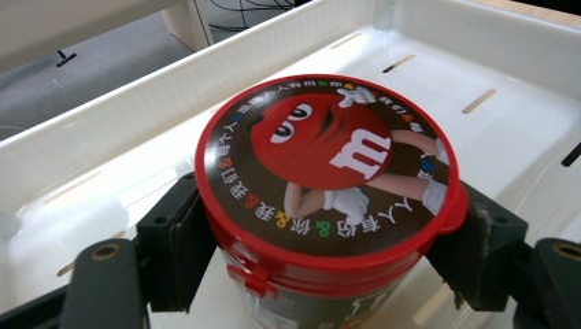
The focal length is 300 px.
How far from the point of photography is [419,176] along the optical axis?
0.07m

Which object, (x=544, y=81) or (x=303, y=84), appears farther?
(x=544, y=81)

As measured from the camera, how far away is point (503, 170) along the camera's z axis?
0.529 ft

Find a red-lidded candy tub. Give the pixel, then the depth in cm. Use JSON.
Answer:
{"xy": [322, 158], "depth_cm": 7.5}

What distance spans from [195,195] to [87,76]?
79.38 inches

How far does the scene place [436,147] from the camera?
78 millimetres

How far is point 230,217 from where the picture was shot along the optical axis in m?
0.07

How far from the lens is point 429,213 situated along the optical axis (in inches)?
2.60

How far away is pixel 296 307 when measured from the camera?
0.242ft

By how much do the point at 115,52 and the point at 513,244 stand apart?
7.111 feet

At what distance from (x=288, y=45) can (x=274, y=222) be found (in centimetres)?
20.8

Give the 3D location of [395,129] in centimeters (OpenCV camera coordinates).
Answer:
(2.9, -1.0, 8.1)

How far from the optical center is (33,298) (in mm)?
151

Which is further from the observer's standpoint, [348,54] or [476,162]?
[348,54]

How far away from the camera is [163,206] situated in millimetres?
75

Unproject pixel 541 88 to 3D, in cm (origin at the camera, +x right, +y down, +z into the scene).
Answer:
(16.2, -4.9, 19.0)

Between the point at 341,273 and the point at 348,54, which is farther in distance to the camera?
the point at 348,54
